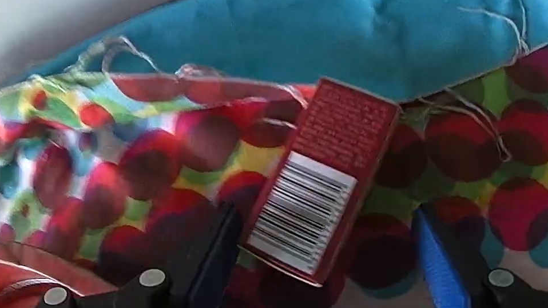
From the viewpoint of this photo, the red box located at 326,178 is 0.104 metres away.
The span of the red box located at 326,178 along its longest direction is 0.062 metres.
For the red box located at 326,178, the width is 0.028 metres.
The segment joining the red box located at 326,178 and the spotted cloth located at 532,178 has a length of 0.087 metres.
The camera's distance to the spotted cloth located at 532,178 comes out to 0.124 metres.
